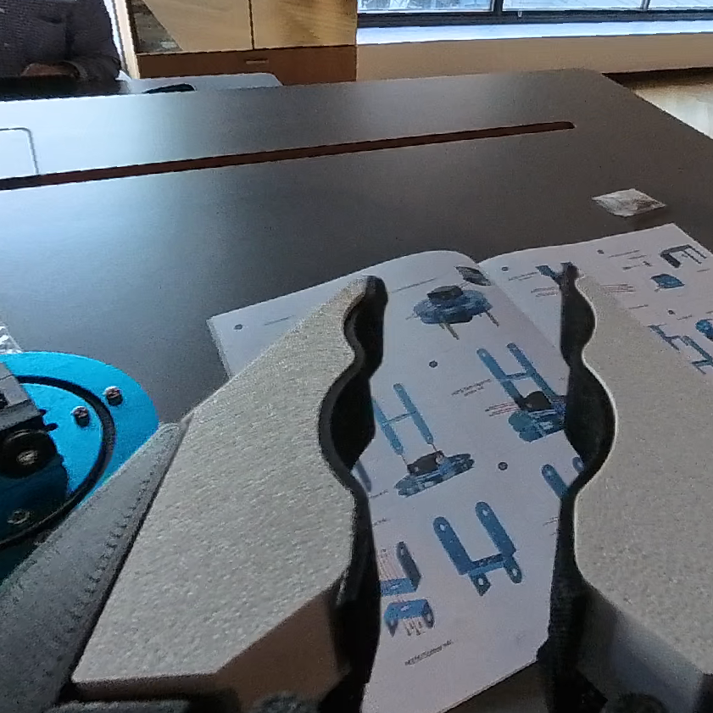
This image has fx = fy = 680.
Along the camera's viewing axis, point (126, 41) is 2947 mm out.
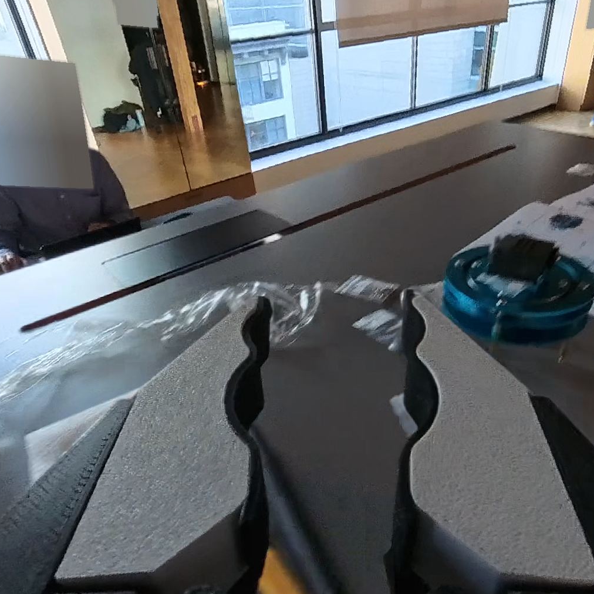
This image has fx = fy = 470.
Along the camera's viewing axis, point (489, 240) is 595 mm out.
